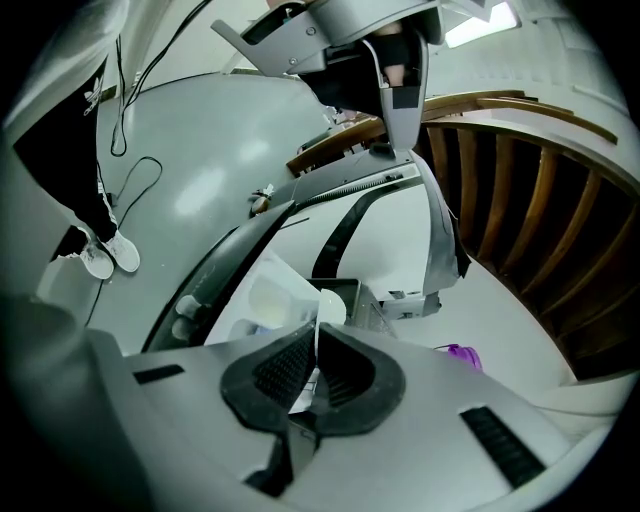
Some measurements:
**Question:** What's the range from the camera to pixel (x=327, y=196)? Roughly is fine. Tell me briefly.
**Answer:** The photo places pixel (x=327, y=196) at a depth of 58 cm.

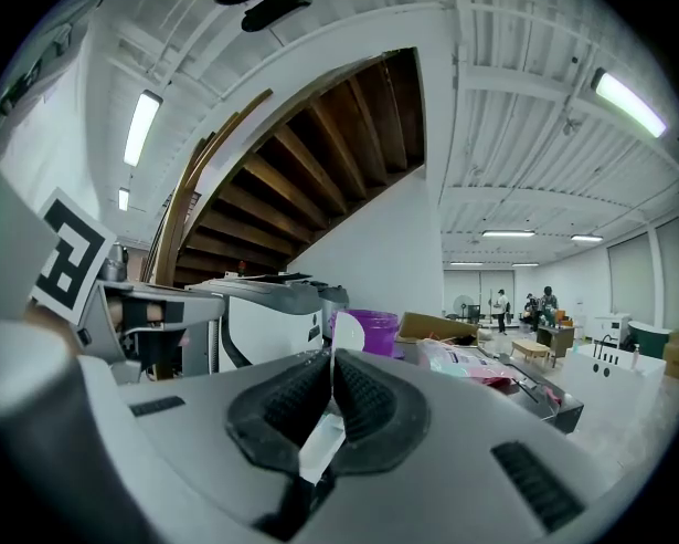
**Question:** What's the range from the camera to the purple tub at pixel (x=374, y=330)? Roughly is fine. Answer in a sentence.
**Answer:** The photo places the purple tub at pixel (x=374, y=330) at a depth of 33 cm.

